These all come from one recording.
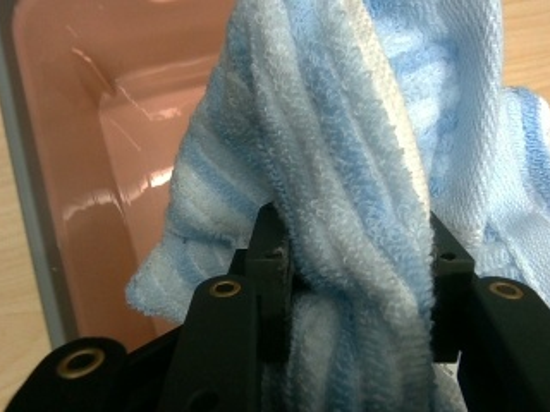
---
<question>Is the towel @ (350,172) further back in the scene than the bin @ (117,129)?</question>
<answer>No.</answer>
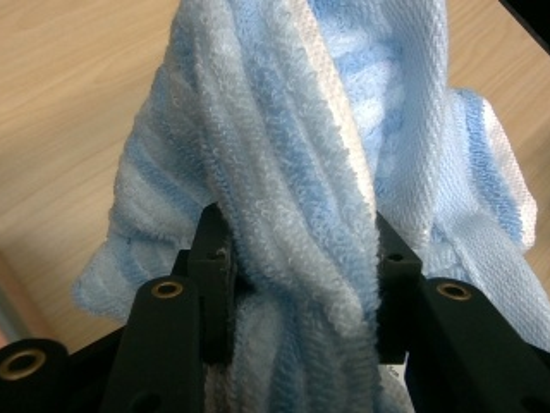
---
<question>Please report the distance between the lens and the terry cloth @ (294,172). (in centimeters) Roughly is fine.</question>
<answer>8cm.</answer>
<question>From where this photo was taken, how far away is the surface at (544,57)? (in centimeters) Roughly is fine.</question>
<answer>42cm.</answer>
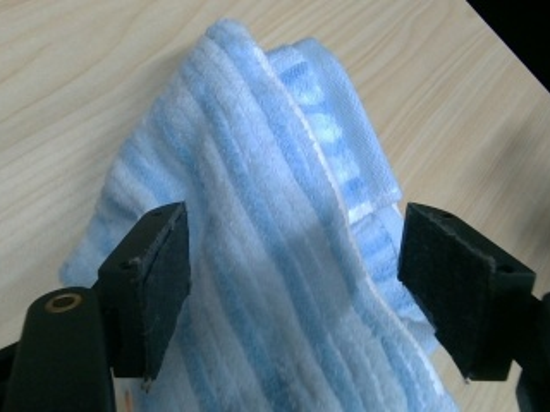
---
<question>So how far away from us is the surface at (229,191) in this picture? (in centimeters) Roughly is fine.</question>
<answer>12cm.</answer>
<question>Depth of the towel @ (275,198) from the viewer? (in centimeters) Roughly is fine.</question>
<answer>11cm.</answer>
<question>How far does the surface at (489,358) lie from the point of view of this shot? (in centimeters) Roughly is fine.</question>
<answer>7cm.</answer>
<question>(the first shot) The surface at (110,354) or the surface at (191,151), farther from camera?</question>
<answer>The surface at (191,151).</answer>
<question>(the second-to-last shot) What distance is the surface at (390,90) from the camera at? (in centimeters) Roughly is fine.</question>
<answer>11cm.</answer>
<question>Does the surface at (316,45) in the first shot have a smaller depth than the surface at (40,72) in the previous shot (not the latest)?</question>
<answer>Yes.</answer>
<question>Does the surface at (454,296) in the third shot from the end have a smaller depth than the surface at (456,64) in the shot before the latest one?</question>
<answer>Yes.</answer>
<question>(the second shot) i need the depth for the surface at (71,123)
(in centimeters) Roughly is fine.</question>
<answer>26cm.</answer>
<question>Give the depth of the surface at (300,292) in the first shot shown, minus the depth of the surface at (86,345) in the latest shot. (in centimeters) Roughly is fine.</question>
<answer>3cm.</answer>
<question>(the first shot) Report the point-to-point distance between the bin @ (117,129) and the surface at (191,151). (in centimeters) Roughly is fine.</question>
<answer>14cm.</answer>
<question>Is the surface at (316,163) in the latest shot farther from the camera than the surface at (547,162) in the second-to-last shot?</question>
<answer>No.</answer>
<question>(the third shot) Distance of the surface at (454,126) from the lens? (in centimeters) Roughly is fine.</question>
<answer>28cm.</answer>
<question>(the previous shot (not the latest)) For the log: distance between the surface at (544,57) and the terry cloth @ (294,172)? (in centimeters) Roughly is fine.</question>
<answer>47cm.</answer>
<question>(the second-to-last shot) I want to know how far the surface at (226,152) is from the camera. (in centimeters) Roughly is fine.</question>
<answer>8cm.</answer>
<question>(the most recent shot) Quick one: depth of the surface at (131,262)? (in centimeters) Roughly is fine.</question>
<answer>7cm.</answer>
